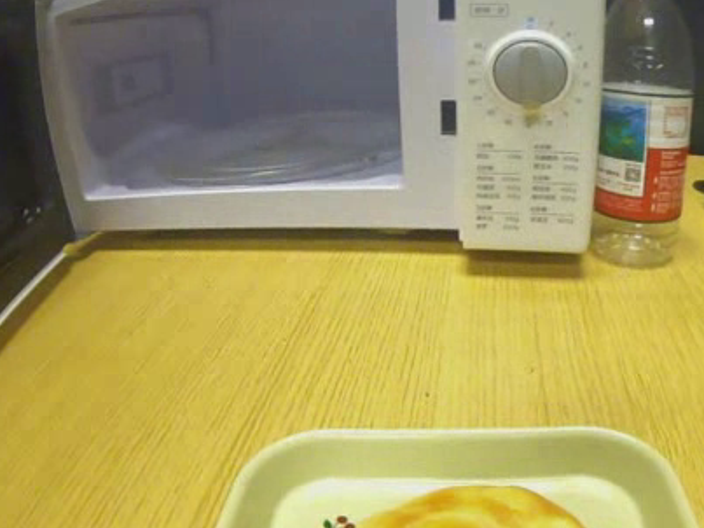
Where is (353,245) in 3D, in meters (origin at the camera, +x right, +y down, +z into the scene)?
(0.001, -0.015, 0.402)

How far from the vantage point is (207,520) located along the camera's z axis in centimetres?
18.7

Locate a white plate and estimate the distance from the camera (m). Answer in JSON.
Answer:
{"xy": [456, 471], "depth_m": 0.188}

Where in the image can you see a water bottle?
(641, 111)

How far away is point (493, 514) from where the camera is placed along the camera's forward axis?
117mm

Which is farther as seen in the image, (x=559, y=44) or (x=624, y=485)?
(x=559, y=44)

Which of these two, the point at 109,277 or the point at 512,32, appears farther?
the point at 109,277

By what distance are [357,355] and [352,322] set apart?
0.033 meters

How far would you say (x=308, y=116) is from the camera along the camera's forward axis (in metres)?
0.377

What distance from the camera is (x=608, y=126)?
311mm

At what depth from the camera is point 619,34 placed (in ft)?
0.945

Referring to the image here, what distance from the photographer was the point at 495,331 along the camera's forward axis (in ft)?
0.940

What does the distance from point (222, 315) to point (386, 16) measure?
0.225 meters

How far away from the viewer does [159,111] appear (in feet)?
1.316

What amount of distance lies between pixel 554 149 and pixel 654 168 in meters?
0.070

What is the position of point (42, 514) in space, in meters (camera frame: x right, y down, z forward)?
(-0.137, 0.111, 0.193)

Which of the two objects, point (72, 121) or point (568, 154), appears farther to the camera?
point (72, 121)

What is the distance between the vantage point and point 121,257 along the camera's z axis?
0.427m

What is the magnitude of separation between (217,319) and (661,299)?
0.261m
